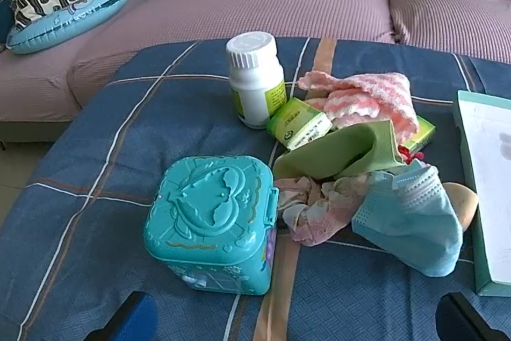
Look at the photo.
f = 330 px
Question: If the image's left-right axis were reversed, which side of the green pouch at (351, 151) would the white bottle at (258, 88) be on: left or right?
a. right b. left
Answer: a

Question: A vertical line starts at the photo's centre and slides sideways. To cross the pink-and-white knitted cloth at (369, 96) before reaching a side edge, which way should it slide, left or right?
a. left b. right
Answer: b

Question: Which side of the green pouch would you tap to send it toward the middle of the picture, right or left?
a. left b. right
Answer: b

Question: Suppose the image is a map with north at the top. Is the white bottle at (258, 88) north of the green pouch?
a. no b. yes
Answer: b

